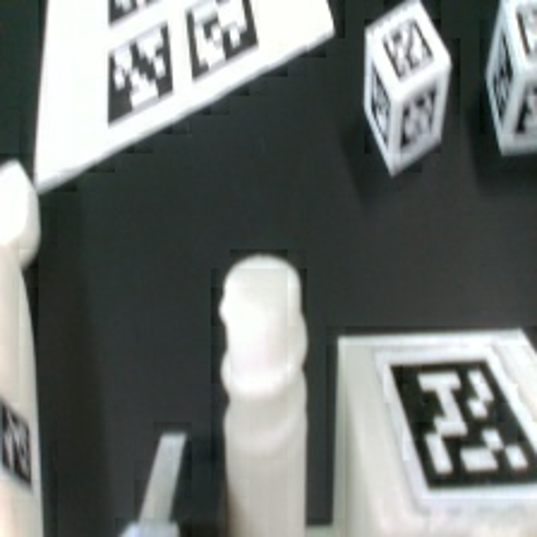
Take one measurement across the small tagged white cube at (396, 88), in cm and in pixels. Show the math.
Real size ≈ 4.0 cm
Endpoints: (365, 88), (447, 88)
Size in the image = 447 - 365 = 82 px
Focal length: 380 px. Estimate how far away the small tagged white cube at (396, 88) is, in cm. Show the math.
Distance from the camera = focal length × real size / size in the image = 380 × 4.0 / 82 = 18.5 cm
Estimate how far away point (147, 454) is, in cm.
18.2
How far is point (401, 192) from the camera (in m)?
0.202
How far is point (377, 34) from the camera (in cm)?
19.8
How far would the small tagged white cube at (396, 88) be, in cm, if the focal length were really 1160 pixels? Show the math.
Distance from the camera = focal length × real size / size in the image = 1160 × 4.0 / 82 = 56.6 cm
